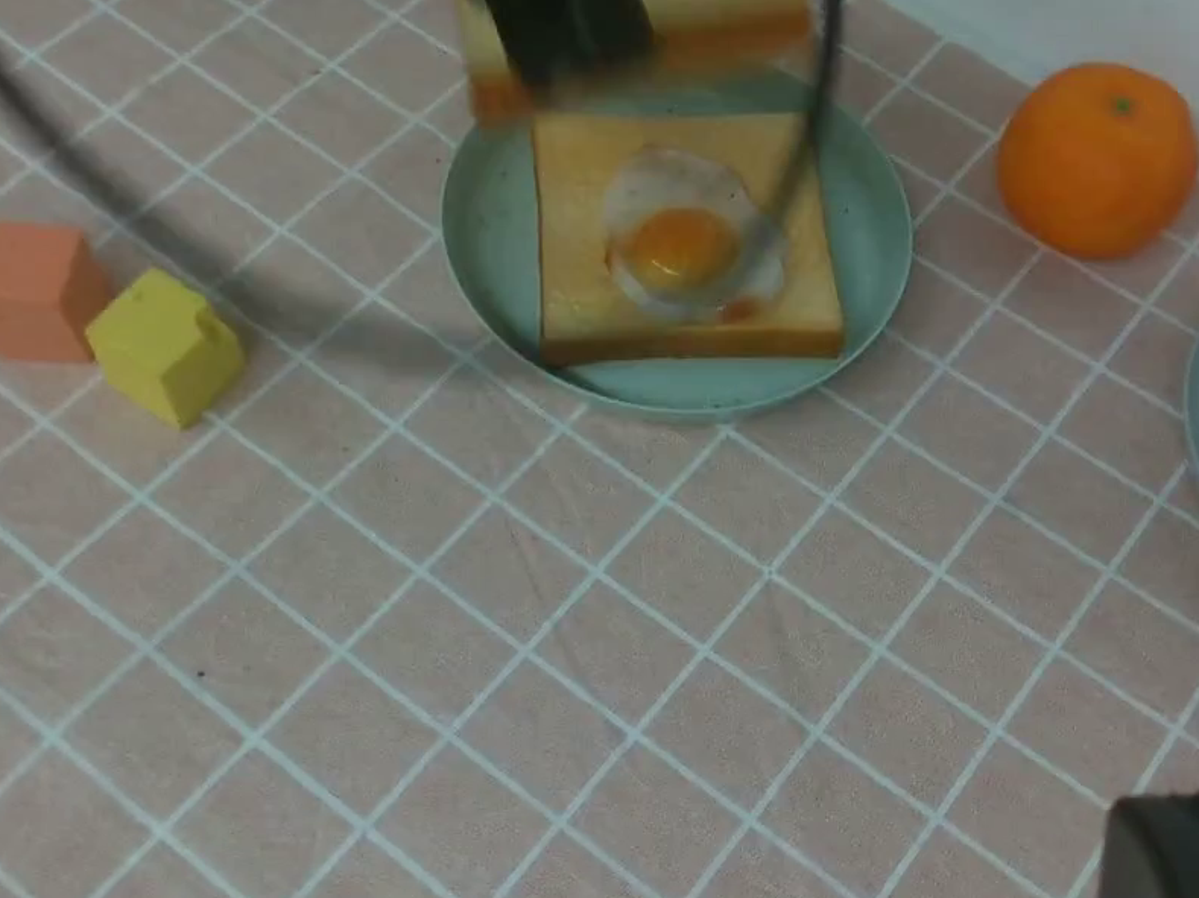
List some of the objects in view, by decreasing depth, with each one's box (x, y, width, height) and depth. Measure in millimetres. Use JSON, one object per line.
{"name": "green plate", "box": [442, 73, 471, 349], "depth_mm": 564}
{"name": "fried egg", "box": [603, 146, 181, 176], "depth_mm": 528}
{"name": "yellow block", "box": [85, 269, 158, 161], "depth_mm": 483}

